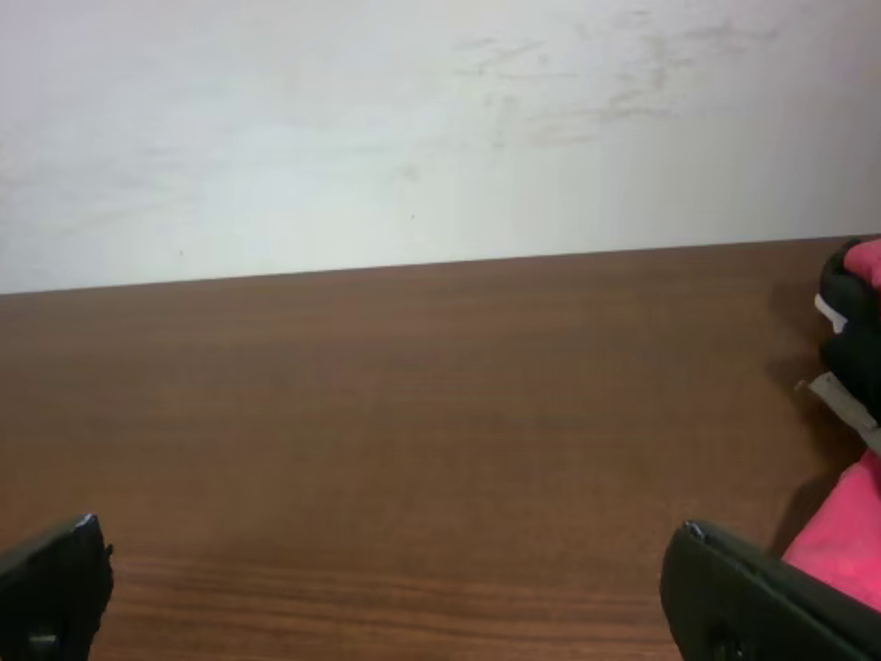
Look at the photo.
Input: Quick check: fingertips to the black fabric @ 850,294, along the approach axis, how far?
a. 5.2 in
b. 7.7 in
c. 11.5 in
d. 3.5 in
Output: c
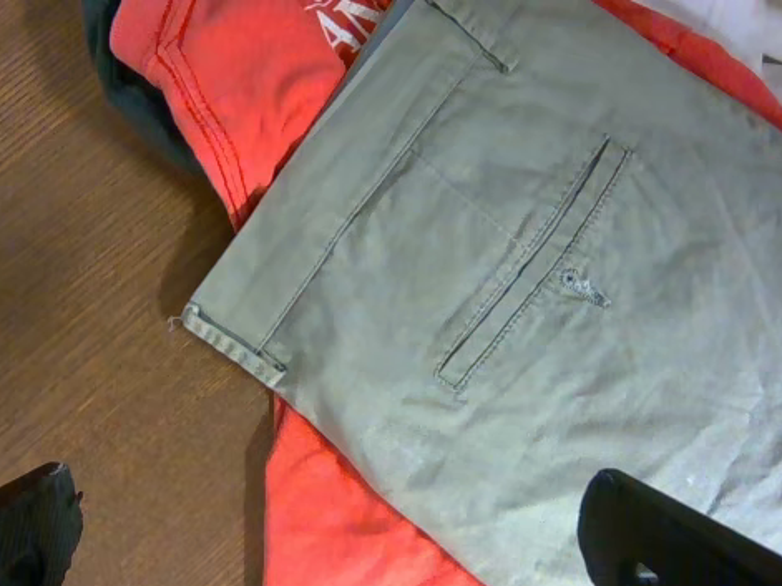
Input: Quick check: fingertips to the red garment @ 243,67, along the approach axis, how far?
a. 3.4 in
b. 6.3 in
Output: b
